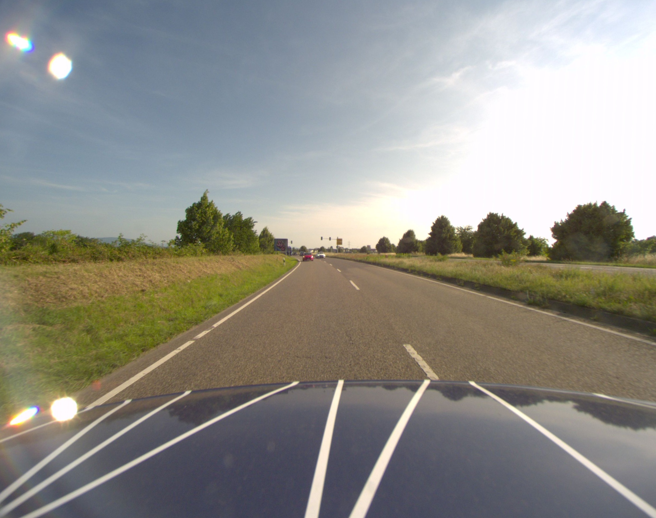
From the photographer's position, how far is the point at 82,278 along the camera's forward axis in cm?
603

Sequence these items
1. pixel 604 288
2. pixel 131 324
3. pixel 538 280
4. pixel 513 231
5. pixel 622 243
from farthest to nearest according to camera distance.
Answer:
pixel 513 231
pixel 622 243
pixel 538 280
pixel 604 288
pixel 131 324

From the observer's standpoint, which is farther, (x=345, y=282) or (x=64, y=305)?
(x=345, y=282)

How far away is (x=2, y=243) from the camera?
642 cm

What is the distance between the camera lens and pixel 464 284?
385 inches

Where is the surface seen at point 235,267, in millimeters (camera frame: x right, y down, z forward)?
(-5221, 459, 14852)

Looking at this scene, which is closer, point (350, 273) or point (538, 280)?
point (538, 280)

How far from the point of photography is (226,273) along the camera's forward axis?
1251 cm

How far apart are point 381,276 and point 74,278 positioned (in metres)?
13.0

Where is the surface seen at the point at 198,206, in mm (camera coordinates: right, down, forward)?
(-9799, -3980, 19874)

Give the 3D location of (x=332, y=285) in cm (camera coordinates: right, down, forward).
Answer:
(24, 127, 1215)

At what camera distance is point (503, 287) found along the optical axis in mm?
7948

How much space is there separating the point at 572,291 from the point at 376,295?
5461 millimetres

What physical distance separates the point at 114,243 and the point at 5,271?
536 centimetres

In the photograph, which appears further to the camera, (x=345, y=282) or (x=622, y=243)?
(x=622, y=243)

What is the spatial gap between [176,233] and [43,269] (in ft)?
40.5

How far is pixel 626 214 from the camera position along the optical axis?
2374cm

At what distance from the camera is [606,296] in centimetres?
566

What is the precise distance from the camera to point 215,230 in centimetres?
1944

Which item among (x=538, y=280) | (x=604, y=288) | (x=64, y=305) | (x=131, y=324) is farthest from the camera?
(x=538, y=280)

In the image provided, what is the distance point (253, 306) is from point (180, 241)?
15090mm

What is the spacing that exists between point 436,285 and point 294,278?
28.3 ft

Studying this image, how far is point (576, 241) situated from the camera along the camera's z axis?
992 inches
